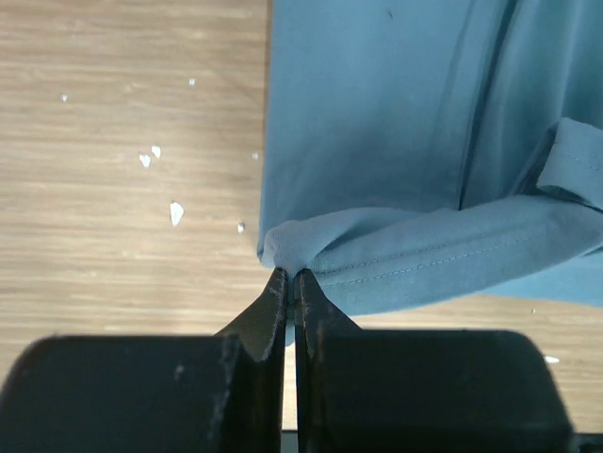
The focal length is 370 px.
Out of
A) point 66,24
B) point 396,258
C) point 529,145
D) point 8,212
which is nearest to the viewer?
point 396,258

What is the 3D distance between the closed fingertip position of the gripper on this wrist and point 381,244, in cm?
4.3

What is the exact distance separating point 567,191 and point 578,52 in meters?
0.112

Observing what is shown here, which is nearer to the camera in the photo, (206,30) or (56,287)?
(206,30)

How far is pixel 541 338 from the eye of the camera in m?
0.319

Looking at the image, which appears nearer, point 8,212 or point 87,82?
point 87,82

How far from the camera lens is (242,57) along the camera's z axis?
223mm

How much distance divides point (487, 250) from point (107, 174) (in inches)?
9.29

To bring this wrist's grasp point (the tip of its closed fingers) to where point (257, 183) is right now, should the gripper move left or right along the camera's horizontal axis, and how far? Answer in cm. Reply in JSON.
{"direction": "left", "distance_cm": 2.7}

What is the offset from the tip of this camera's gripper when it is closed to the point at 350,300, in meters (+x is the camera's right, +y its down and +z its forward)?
(0.024, 0.013, 0.012)

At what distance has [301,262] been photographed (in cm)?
14.5

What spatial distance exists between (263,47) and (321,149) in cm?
7.1

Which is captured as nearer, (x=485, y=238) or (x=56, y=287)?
(x=485, y=238)

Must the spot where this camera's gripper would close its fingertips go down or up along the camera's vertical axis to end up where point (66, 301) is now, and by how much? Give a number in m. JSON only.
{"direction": "down", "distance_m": 0.040}

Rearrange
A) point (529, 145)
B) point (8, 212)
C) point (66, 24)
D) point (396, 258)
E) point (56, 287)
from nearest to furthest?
point (396, 258) → point (66, 24) → point (529, 145) → point (8, 212) → point (56, 287)

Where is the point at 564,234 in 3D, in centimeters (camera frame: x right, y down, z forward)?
(11.8, 0.3, 16.5)

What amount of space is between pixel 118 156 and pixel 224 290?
0.123 metres

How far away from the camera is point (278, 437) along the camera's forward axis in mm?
73

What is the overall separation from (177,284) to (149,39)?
0.171 m

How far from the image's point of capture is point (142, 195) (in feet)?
0.843

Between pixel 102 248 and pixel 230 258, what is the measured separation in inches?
3.73

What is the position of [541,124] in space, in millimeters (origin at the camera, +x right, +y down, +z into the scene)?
(153, -67, 234)

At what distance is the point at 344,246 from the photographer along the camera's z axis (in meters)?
0.159

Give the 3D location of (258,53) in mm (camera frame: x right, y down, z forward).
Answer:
(-26, -106, 223)

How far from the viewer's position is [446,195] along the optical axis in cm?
25.0

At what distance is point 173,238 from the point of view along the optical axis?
0.271 m

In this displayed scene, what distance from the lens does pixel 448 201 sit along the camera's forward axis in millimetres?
251
